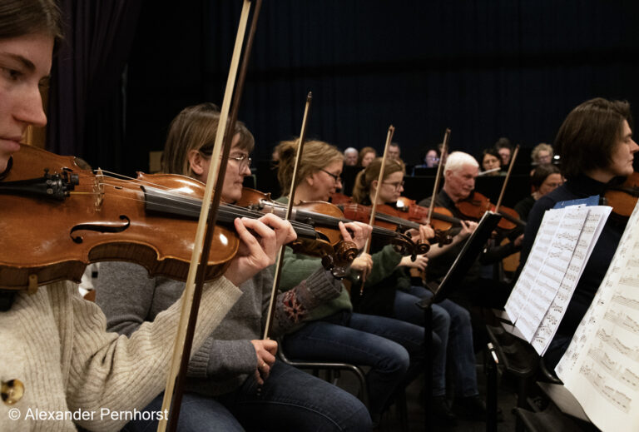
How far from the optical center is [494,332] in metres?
1.55

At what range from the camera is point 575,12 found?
304 inches

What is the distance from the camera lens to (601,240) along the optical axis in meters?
1.83

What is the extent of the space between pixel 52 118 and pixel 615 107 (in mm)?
2433

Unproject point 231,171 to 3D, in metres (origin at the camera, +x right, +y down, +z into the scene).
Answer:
(-0.26, -0.13, 1.58)

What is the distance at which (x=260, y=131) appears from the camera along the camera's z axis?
8914 mm

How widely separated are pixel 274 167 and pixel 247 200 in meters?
0.91

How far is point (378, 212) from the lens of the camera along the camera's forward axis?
118 inches

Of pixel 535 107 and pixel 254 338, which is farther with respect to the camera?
pixel 535 107

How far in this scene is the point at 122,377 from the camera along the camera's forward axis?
3.11 ft

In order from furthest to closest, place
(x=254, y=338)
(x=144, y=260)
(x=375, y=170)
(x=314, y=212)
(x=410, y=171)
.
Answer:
(x=410, y=171)
(x=375, y=170)
(x=314, y=212)
(x=254, y=338)
(x=144, y=260)

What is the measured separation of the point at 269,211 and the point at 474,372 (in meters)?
1.66

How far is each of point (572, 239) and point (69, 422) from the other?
1.07 m

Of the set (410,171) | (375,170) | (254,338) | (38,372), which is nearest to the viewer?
(38,372)

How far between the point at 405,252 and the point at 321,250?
38.5 inches

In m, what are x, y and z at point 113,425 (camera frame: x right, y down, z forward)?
(-0.36, 0.37, 0.95)

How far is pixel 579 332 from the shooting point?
37.8 inches

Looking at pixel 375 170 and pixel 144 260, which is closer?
pixel 144 260

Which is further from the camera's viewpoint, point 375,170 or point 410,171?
point 410,171

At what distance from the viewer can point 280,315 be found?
5.80ft

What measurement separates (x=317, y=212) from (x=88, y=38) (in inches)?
66.2

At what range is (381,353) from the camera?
2062mm

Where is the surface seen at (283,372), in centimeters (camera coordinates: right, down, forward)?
(-10, 45, 156)
